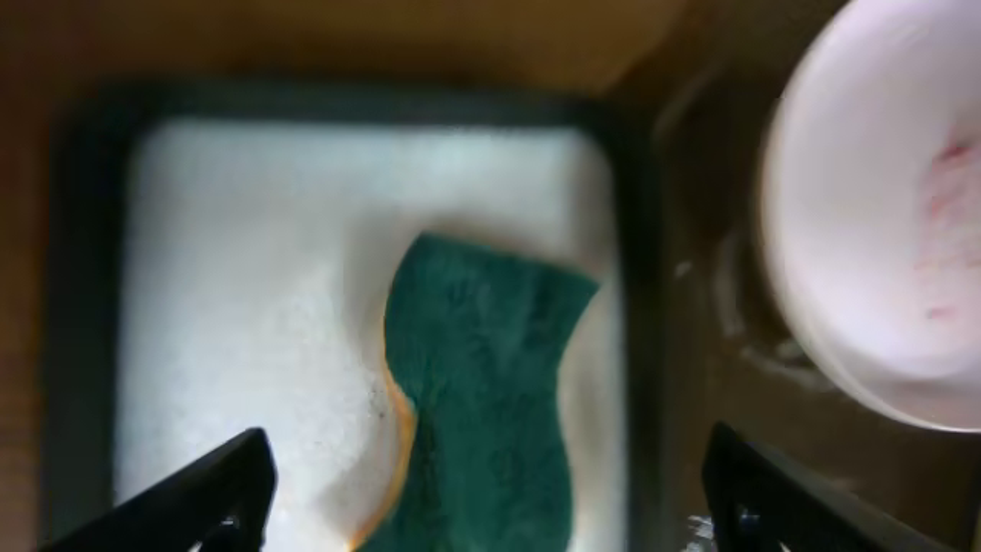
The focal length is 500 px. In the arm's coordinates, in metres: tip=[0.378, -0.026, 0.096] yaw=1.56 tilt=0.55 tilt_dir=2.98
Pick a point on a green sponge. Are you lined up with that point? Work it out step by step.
Green sponge: pixel (485, 305)
Going straight down, the gripper lands at: (468, 395)
Error right in the image ≈ 0.006 m
Error up in the image ≈ 0.030 m
Image right, in the arm's axes = (cos(yaw), sin(yaw)) = (cos(1.56), sin(1.56)) = (0.011, 1.000)
Image up, in the arm's axes = (-sin(yaw), cos(yaw)) = (-1.000, 0.011)
Move = error right × image right + error up × image up = 0.006 × (0.011, 1.000) + 0.030 × (-1.000, 0.011) = (-0.030, 0.006) m
New position = tip + move = (0.378, -0.026) + (-0.030, 0.006) = (0.348, -0.020) m
Distance to move = √((-0.030)² + 0.006²) = 0.031 m
Lined up (within 0.02 m)? 0.031 ≥ 0.02, so no
